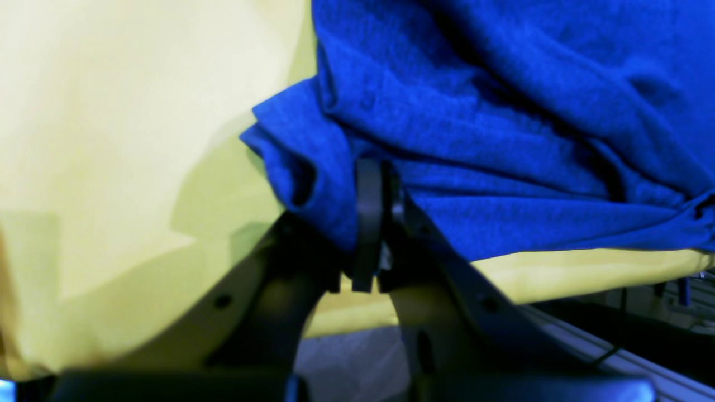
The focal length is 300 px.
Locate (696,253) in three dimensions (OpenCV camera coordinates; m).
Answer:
(0.332, 0.049, 0.296)

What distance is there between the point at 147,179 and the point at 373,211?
78mm

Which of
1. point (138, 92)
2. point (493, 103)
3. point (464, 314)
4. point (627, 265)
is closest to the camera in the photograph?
point (464, 314)

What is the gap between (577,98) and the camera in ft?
0.507

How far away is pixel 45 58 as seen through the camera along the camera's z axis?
0.087 m

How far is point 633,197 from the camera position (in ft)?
0.639

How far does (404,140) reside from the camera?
122 millimetres

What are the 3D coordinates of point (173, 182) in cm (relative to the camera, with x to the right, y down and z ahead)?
(-6.7, -0.8, 10.6)

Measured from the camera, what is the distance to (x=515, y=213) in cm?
15.7

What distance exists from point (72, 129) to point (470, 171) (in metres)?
0.152

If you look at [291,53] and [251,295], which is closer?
[251,295]

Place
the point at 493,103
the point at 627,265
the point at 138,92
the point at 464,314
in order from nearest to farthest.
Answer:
the point at 464,314, the point at 138,92, the point at 493,103, the point at 627,265

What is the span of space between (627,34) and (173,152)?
10.19 inches

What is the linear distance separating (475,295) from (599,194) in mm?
177

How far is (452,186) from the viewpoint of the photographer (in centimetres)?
14.2

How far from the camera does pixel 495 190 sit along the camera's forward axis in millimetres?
154

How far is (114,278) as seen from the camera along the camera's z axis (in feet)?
0.341

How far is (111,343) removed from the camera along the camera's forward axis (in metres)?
0.106

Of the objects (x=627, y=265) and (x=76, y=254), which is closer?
(x=76, y=254)

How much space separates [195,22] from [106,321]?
0.107 metres

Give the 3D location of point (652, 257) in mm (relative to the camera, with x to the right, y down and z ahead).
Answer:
(250, 46, 260)

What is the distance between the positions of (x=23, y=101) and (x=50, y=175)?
2.2 centimetres

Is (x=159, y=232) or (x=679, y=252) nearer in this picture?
(x=159, y=232)
